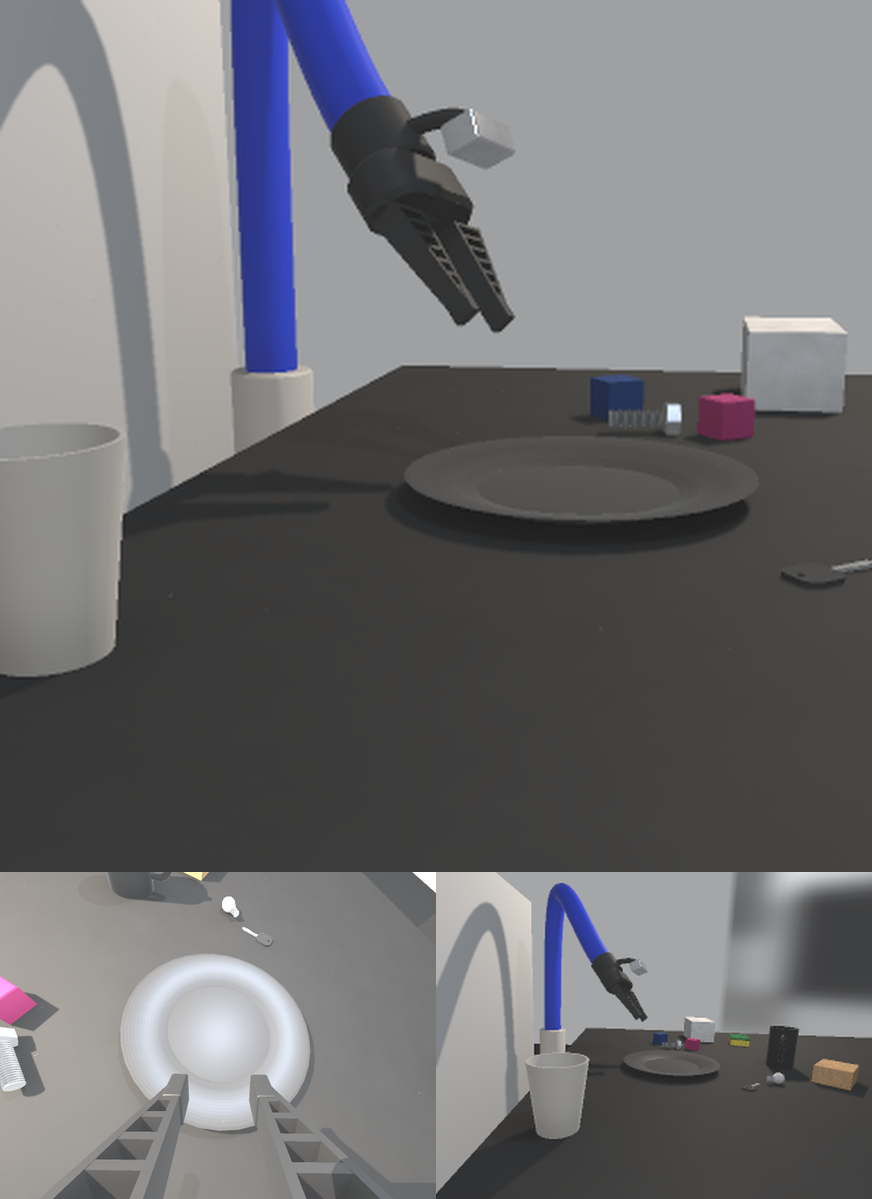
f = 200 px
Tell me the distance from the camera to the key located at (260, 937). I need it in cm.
The key located at (260, 937) sits about 34.3 cm away.

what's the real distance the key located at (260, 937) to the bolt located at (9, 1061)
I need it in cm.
approx 36.9 cm

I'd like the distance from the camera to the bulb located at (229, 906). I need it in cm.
Around 33.9 cm.

